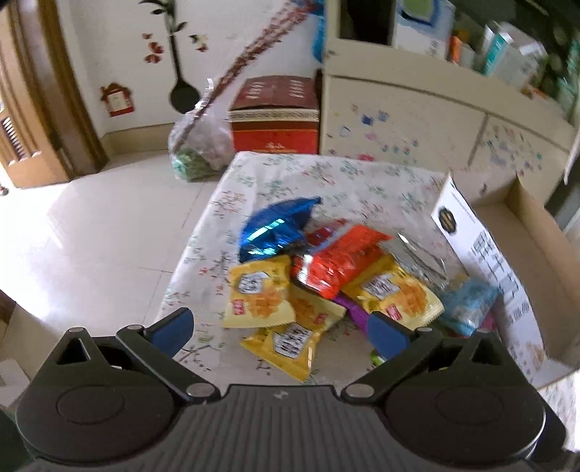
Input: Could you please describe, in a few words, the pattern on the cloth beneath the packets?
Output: Purple flowers on white
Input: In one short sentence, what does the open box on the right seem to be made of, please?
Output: The open box seems to be made of cardboard.
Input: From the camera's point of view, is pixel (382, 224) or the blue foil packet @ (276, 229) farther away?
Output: That's pixel (382, 224).
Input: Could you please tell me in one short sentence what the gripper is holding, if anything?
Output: The gripper does not appear to be holding anything.
